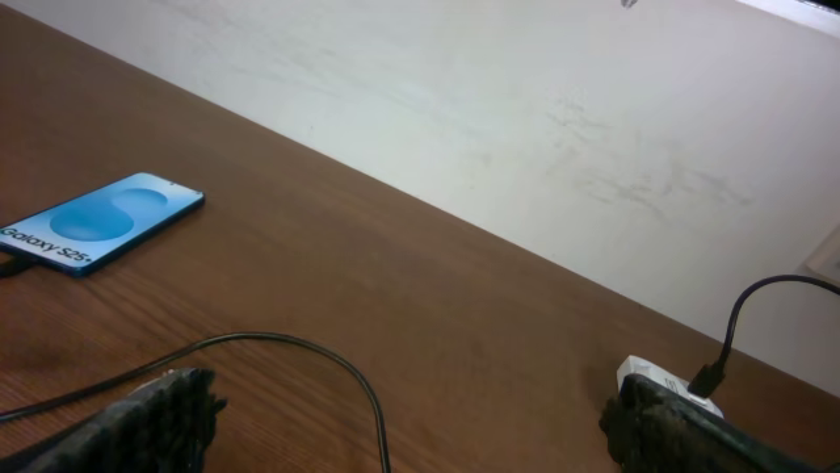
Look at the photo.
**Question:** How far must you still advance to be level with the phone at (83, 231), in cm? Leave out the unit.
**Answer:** 24.3

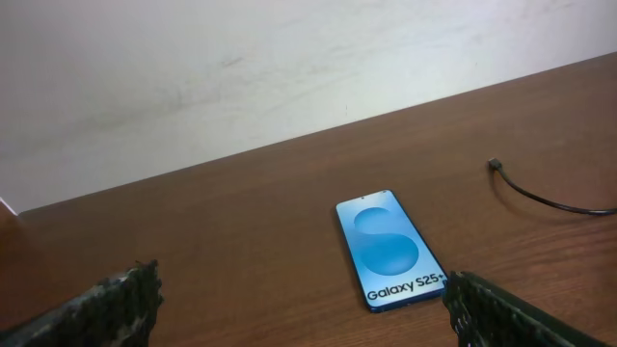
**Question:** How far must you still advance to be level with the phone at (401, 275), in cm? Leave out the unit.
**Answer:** 15.1

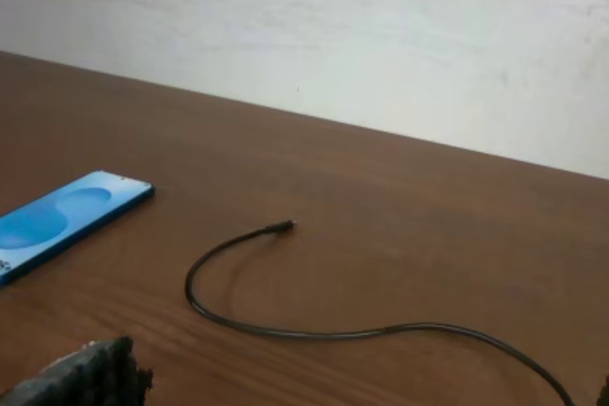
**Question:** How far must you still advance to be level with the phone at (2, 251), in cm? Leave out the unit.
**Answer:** 25.3

